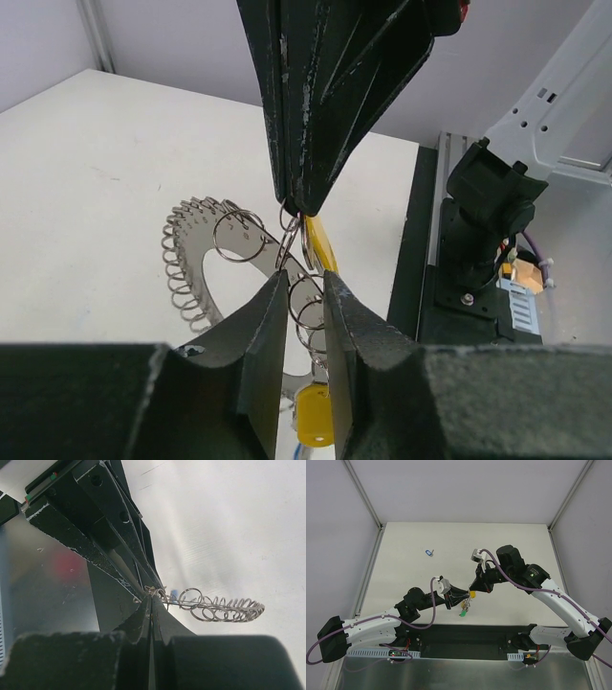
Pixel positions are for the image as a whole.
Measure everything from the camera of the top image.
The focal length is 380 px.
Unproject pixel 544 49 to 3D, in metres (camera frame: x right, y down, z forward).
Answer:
(0.369, -0.291, 0.579)

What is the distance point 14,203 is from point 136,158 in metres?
0.169

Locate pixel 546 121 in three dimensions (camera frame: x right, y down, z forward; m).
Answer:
(0.219, -0.105, 0.342)

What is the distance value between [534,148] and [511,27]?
0.340m

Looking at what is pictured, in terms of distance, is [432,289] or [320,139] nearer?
[320,139]

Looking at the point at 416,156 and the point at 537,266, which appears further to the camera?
the point at 416,156

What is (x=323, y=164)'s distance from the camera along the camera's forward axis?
0.412 feet

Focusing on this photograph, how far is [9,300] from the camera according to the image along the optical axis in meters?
0.388

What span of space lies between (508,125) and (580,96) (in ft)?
0.198

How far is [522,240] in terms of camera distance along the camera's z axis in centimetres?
51.8

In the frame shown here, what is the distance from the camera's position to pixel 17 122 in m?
0.618

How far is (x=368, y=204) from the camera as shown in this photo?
1.794 ft

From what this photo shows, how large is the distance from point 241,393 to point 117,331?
380 mm

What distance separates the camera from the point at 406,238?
20.03 inches

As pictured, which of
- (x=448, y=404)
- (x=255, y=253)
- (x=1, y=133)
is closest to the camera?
(x=448, y=404)

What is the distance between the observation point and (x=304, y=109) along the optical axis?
11.6 cm

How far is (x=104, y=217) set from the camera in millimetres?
484
